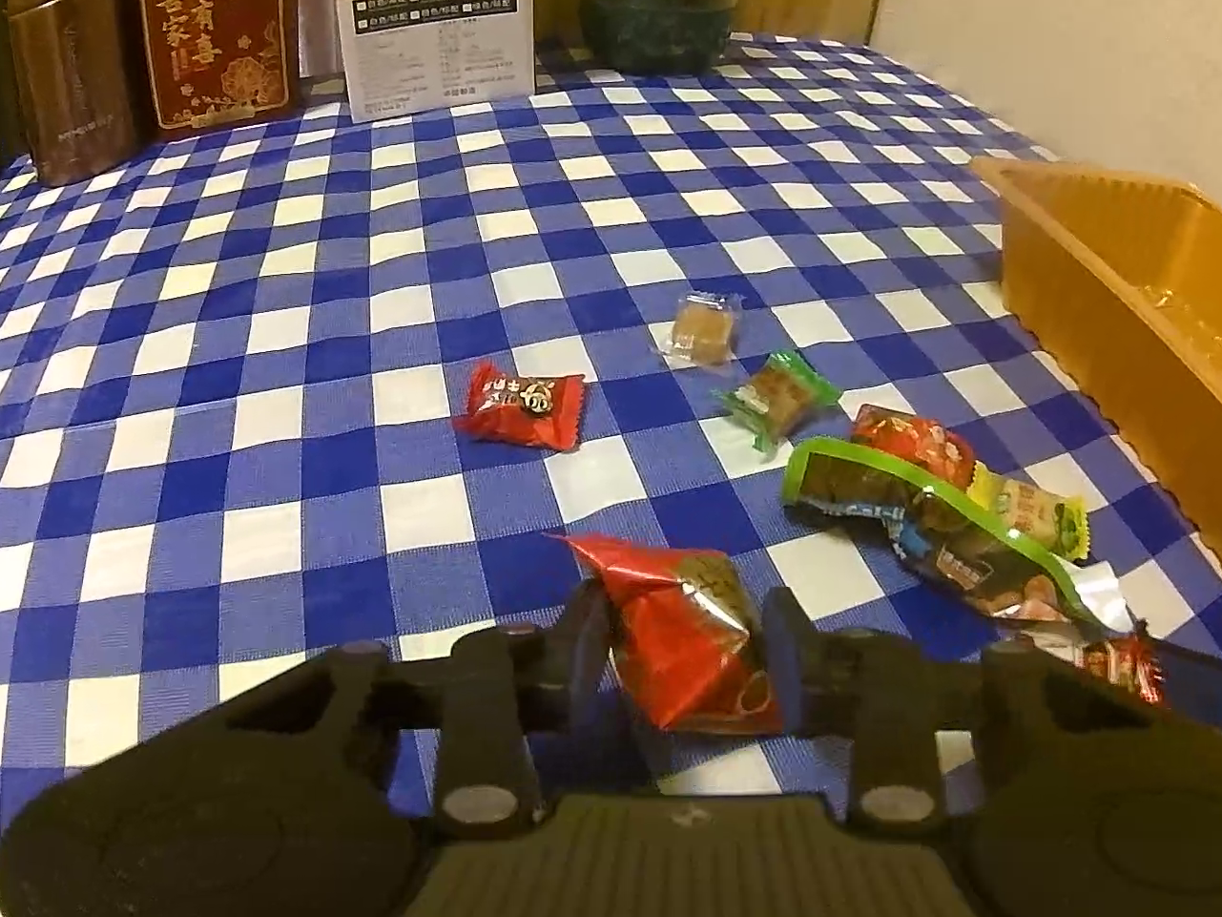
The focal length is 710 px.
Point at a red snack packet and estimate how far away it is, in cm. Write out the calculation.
Location: (508, 406)
Edges: (467, 397), (580, 414)
Size in the image = √((580 - 467)² + (414 - 397)²) = 114 px
Actual size ≈ 3.9 cm
Distance from the camera = focal length × actual size / size in the image = 710 × 3.9 / 114 = 24.3 cm
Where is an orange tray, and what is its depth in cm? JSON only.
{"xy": [1145, 264], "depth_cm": 36.4}
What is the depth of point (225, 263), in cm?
29.3
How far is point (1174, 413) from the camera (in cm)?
22.5
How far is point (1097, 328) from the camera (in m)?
0.259
